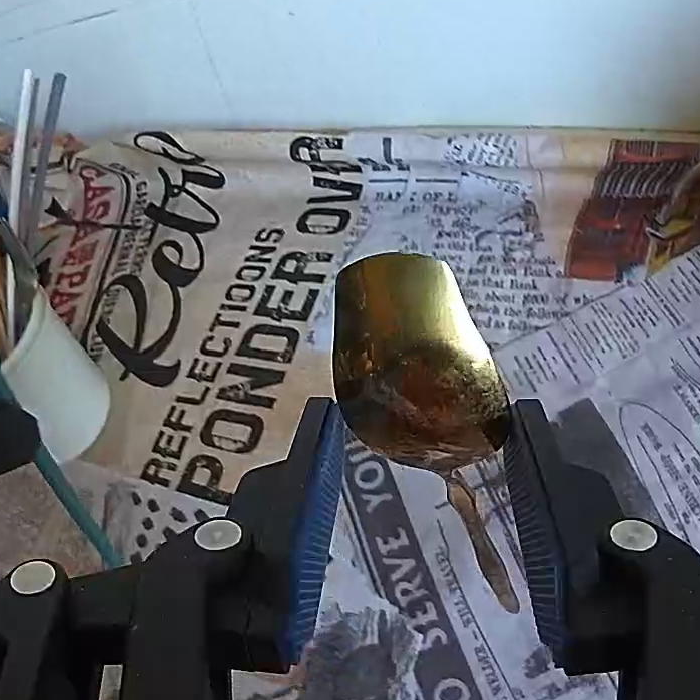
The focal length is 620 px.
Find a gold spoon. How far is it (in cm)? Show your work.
Pixel: (410, 367)
Endpoints: (390, 458), (508, 402)
Apparent size = √((508 - 390)² + (458 - 402)²) = 131 px
Real size ≈ 2.4 cm
Depth = focal length × real size / apparent size = 620 × 2.4 / 131 = 11.4 cm
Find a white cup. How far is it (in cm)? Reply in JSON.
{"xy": [54, 382], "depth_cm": 31.4}
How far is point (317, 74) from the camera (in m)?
0.43
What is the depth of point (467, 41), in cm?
38.3
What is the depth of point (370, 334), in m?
0.11
